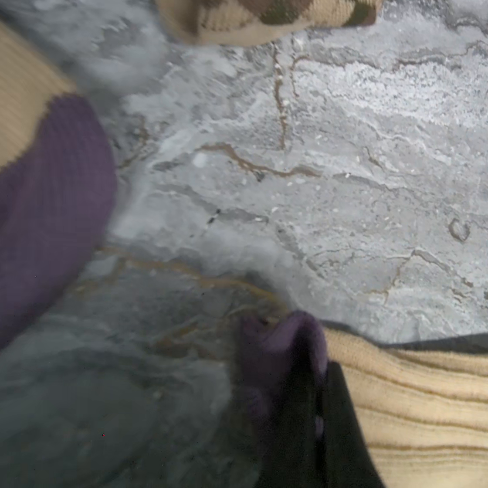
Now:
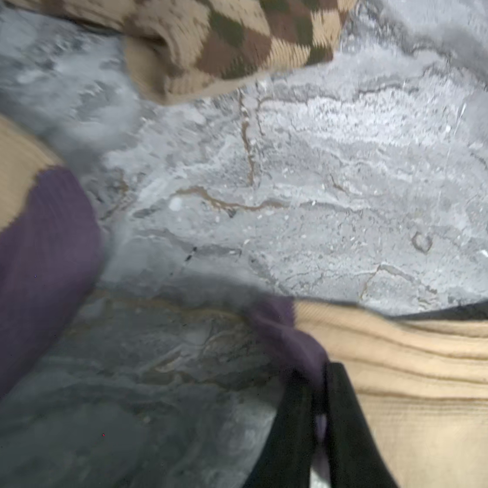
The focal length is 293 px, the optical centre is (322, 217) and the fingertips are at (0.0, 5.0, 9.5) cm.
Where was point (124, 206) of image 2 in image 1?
[144, 156]
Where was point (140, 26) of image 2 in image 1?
out of view
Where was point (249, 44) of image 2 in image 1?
out of view
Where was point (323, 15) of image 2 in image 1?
out of view
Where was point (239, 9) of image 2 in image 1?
out of view
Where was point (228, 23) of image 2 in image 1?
out of view
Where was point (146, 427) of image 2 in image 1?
[156, 403]
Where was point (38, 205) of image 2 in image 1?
[49, 135]
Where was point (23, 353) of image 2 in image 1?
[21, 306]
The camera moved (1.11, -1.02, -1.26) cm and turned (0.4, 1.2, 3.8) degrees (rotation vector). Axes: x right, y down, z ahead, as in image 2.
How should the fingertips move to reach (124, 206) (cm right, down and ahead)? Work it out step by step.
Same point in image 1: (144, 156)
Lens distortion: small
Without the rotation = (144, 156) rotated by (-0.4, -1.2, -3.8) degrees = (132, 170)
Parallax in y = 170 - 206 = -36 px
Pixels from centre = 170 - 217 = -47 px
Depth = (focal length × move down - pixels from centre × move ahead) / parallax = (293 × (-1.02) - (-47) × (-1.26)) / (-36) = (-298.86 - 59.22) / (-36) = -358.08 / (-36) = 9.9 cm
Right of the camera = (x - centre x) × depth / focal length = (124 - 322) × 9.9 / 293 = -6.7 cm
Down from the camera = (y - centre y) × depth / focal length = (206 - 217) × 9.9 / 293 = -0.4 cm
From the fingertips = (right, down, depth) - fingertips = (-6.7, -0.4, 9.9) - (0.0, 5.0, 9.5) = (-6.7, -5.4, 0.4) cm
Between the fingers? no
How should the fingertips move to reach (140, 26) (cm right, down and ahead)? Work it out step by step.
Same point in image 1: out of view, so can't triangulate
Depth by eye ≈ 9.1 cm
Right of the camera ≈ -5.7 cm
Down from the camera ≈ -5.6 cm
From the fingertips = (right, down, depth) - fingertips = (-5.7, -5.6, 9.1) - (0.0, 5.0, 9.5) = (-5.7, -10.6, -0.4) cm
Between the fingers? no
